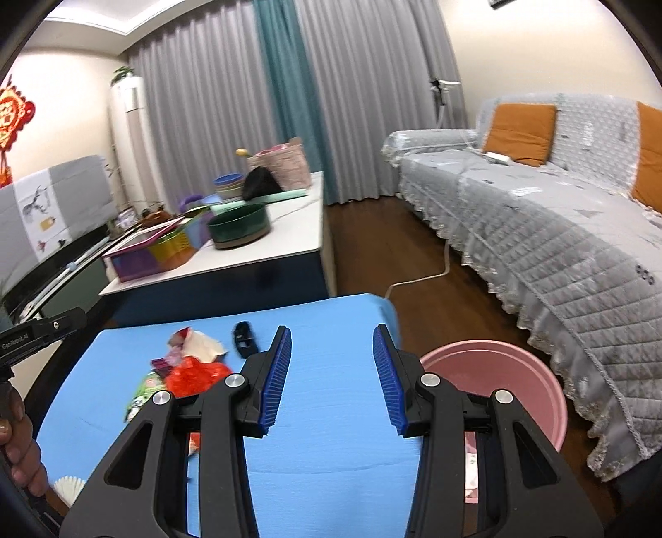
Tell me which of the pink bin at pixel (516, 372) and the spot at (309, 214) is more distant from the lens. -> spot at (309, 214)
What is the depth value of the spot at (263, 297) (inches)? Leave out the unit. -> 17.9
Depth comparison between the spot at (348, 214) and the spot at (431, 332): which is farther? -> spot at (348, 214)
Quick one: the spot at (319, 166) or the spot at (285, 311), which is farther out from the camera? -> spot at (319, 166)
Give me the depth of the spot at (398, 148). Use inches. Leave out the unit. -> 59.6
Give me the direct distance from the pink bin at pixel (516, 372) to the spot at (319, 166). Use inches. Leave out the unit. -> 81.4
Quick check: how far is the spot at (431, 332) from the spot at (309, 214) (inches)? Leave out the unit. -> 20.6
